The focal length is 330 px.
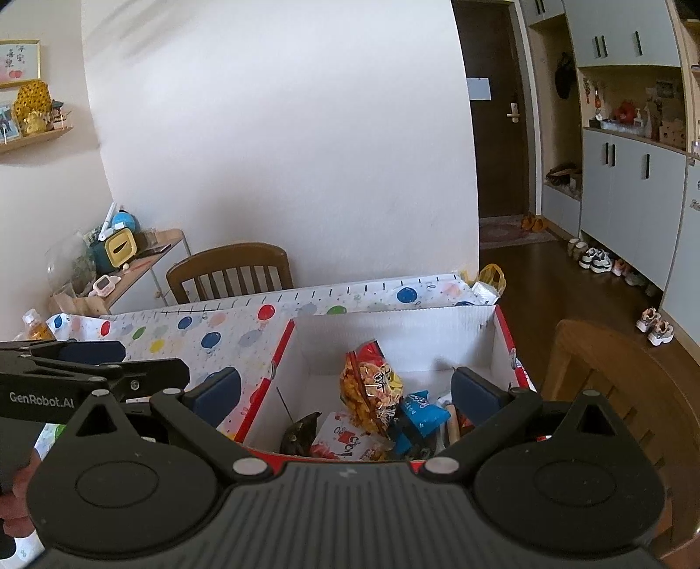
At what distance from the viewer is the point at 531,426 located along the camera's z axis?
7.3 centimetres

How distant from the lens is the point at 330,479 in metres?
0.052

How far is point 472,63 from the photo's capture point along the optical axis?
84.30 inches

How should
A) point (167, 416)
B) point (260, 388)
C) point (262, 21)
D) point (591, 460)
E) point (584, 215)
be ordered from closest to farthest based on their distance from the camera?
point (591, 460), point (167, 416), point (260, 388), point (262, 21), point (584, 215)

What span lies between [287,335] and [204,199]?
1094 millimetres

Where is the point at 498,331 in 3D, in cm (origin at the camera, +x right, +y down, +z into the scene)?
(18.6, 4.8, 36.9)

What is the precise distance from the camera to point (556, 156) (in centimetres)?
229.9

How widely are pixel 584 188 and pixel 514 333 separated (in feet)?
4.356

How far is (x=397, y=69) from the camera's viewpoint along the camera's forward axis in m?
0.997

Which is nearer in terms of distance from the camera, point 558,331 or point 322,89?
point 558,331

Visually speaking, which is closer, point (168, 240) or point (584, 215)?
point (168, 240)

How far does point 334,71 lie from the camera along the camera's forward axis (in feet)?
3.314

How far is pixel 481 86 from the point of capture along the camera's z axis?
2235 mm

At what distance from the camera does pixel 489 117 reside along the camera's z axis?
7.770 ft

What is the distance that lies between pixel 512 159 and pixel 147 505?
3.192 metres

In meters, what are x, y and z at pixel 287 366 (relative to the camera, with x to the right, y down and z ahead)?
(-0.075, 0.094, 0.402)

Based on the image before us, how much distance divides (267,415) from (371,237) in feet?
3.579

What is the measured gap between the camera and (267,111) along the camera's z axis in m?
1.091

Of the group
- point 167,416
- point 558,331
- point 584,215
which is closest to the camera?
point 167,416

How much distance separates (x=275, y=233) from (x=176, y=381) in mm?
1238

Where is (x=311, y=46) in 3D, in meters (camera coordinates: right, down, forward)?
(-0.130, -0.915, 0.960)

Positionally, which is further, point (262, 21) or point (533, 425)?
point (262, 21)

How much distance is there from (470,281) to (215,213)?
1.170 m
